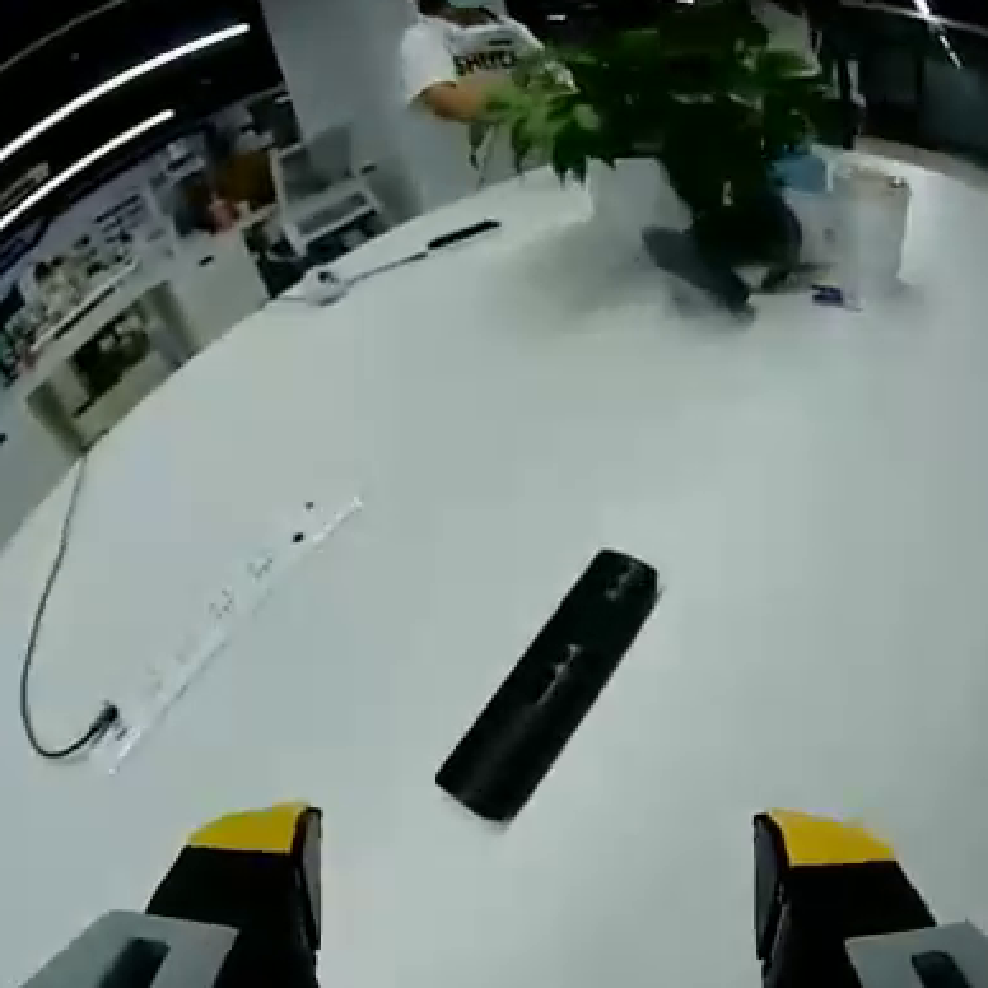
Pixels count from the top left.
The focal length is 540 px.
* **the black remote control at x=548, y=681 grip opening (centimeters):** 4.0
* **sensor-to-potted plant at x=686, y=108 distance (centimeters):** 36.1
